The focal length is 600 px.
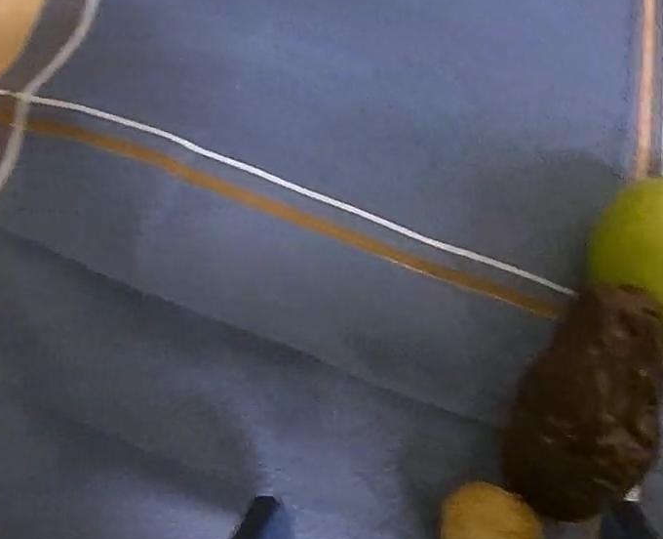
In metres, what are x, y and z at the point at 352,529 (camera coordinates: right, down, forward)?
(0.004, 0.061, 0.133)

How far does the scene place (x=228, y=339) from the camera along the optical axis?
5.80 inches

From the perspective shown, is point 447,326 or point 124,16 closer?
point 447,326

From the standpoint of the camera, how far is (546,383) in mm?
122

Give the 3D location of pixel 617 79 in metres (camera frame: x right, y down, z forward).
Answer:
(0.097, -0.070, 0.186)

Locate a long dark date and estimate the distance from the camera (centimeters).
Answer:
(587,418), 11.6 centimeters

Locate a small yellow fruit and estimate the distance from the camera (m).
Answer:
(489, 532), 0.116 m

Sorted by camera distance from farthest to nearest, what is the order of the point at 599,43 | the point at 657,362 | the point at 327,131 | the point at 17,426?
the point at 599,43 > the point at 327,131 > the point at 17,426 > the point at 657,362

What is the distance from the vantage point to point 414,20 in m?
0.187

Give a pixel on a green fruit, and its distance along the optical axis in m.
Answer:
(655, 252), 0.130 m

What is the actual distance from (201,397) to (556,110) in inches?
5.39

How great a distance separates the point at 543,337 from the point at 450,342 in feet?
0.086

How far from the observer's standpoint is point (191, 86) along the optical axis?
0.173 m

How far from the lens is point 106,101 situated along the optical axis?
0.170m

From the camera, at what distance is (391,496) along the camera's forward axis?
0.446 feet

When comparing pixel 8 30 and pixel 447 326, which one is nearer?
pixel 447 326

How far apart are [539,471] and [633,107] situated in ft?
0.433

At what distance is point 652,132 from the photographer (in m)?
0.180

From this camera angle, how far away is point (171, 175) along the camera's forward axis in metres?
0.162

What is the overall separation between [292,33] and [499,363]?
4.71 inches
